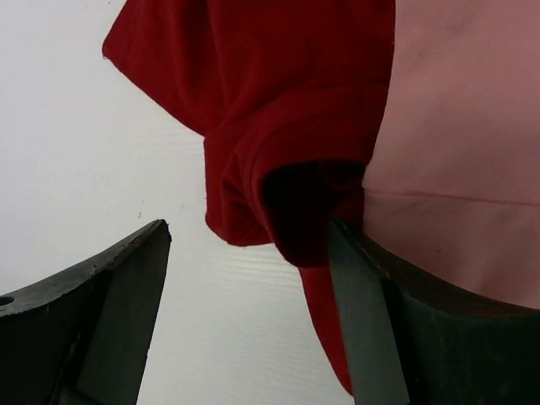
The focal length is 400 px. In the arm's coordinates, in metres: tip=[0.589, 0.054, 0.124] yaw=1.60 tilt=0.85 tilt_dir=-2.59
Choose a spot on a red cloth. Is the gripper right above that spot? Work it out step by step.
Red cloth: pixel (256, 33)
Going straight down, the gripper lands at: (257, 220)
Gap right in the image ~ -0.016 m
Gap up in the image ~ 0.075 m
Image right, in the arm's axes = (cos(yaw), sin(yaw)) = (cos(1.60), sin(1.60)) = (-0.029, 1.000)
Image up, in the arm's axes = (-sin(yaw), cos(yaw)) = (-1.000, -0.029)
Move = gap right * image right + gap up * image up = -0.016 * (-0.029, 1.000) + 0.075 * (-1.000, -0.029) = (-0.075, -0.018) m
Target = tip + move = (0.589, 0.054) + (-0.075, -0.018) = (0.514, 0.036) m
Distance to move = sqrt((-0.075)**2 + (-0.018)**2) = 0.077 m
Lined up (within 0.02 m)? 0.077 >= 0.02, so no
